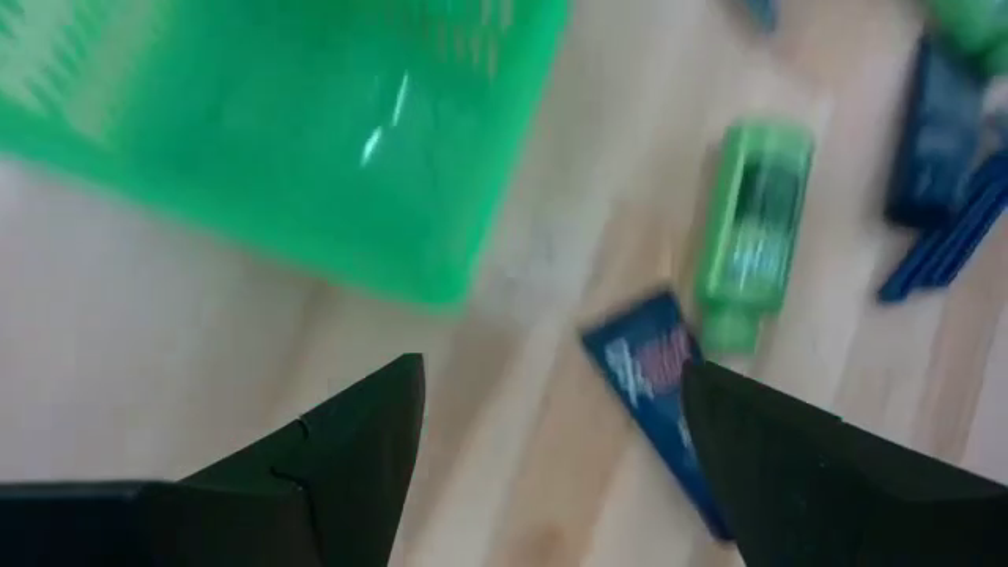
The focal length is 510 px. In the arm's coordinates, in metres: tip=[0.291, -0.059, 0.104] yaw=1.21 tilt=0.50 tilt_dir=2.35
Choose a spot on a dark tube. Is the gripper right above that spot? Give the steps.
Dark tube: pixel (654, 378)
Where the gripper would land: (478, 361)
Offset right in the picture ≈ 0.069 m
Offset up in the picture ≈ -0.007 m
Picture right, in the arm's axes = (cos(yaw), sin(yaw)) = (cos(1.21), sin(1.21)) = (0.353, 0.936)
Picture up, in the arm's axes = (-sin(yaw), cos(yaw)) = (-0.936, 0.353)
Move = offset right * picture right + offset up * picture up = 0.069 * (0.353, 0.936) + (-0.007) * (-0.936, 0.353) = (0.031, 0.062) m
Goal = tip + move = (0.291, -0.059) + (0.031, 0.062) = (0.322, 0.003) m
Length of the move = sqrt(0.031^2 + 0.062^2) = 0.069 m
Lined up (within 0.02 m)? 0.069 >= 0.02, so no
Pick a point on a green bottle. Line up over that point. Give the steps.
Green bottle: pixel (756, 221)
Where the gripper would land: (478, 361)
Offset right in the picture ≈ 0.106 m
Offset up in the picture ≈ 0.056 m
Picture right, in the arm's axes = (cos(yaw), sin(yaw)) = (cos(1.21), sin(1.21)) = (0.353, 0.936)
Picture up, in the arm's axes = (-sin(yaw), cos(yaw)) = (-0.936, 0.353)
Move = offset right * picture right + offset up * picture up = 0.106 * (0.353, 0.936) + 0.056 * (-0.936, 0.353) = (-0.015, 0.119) m
Goal = tip + move = (0.291, -0.059) + (-0.015, 0.119) = (0.276, 0.060) m
Length of the move = sqrt((-0.015)^2 + 0.119^2) = 0.120 m
Already lined up (within 0.02 m)? 0.120 >= 0.02, so no
